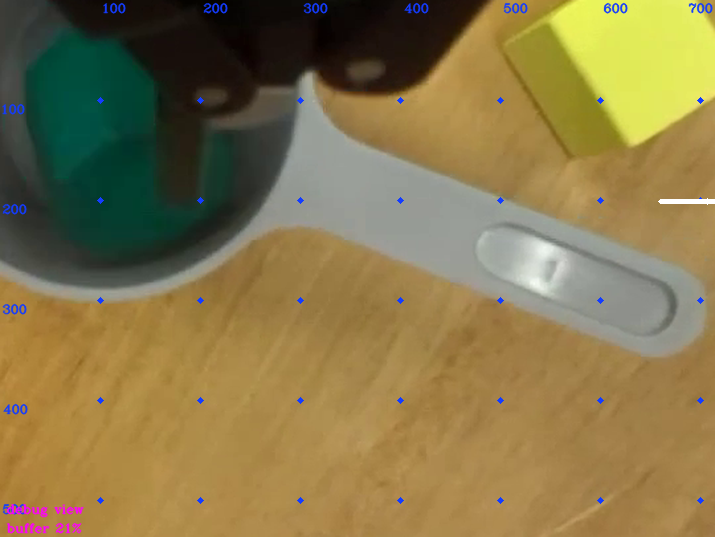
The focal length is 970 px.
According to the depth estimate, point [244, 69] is 117 millimetres from the camera.
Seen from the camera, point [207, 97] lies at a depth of 122 millimetres.
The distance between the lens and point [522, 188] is 256 millimetres.
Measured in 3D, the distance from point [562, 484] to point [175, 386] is 103 millimetres.
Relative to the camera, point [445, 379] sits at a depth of 260 millimetres.
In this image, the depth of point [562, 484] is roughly 265 millimetres.
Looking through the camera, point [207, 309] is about 254 millimetres away.
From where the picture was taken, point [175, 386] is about 256 millimetres away.
